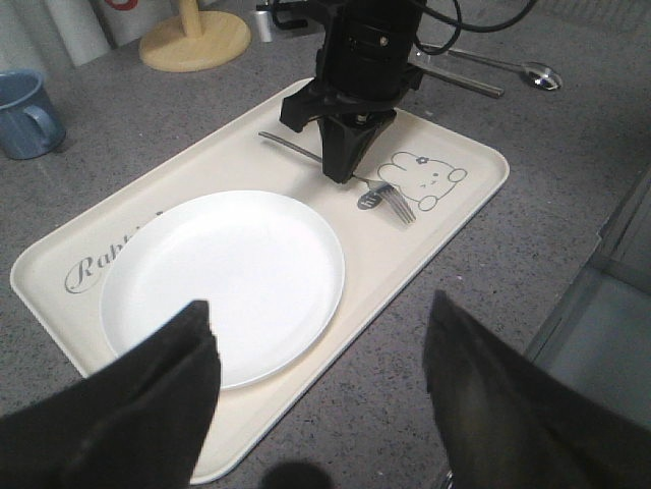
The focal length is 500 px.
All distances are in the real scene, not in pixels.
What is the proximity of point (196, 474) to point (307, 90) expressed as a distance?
26.5 cm

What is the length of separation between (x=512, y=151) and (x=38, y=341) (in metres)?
0.433

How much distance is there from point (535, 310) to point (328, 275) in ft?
0.500

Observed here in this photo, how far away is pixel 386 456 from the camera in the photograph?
299 mm

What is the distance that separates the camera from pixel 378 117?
15.85 inches

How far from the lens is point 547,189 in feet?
1.426

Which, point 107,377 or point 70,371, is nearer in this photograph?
point 107,377

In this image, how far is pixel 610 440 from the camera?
0.067m

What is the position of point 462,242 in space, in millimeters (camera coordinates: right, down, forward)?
(110, 17, 404)

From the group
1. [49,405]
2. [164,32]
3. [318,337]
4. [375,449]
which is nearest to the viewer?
[49,405]

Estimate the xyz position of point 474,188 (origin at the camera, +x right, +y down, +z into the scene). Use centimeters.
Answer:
(13.1, -2.9, 44.2)

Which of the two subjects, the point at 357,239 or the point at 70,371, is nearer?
the point at 70,371

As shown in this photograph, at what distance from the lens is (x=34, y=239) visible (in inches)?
17.98

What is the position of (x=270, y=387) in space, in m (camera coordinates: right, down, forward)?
(-0.038, 0.110, 0.335)

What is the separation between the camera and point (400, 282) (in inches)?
14.89

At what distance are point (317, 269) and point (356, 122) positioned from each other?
0.403 ft

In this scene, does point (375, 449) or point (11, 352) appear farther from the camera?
point (11, 352)

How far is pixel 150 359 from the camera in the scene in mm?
85

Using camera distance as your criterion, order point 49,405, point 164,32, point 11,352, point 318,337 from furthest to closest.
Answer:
point 164,32 → point 11,352 → point 318,337 → point 49,405

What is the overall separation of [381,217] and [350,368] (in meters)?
0.142

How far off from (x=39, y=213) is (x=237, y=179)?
7.53 inches

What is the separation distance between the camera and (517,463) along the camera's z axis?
77mm

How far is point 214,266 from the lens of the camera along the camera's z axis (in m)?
0.411
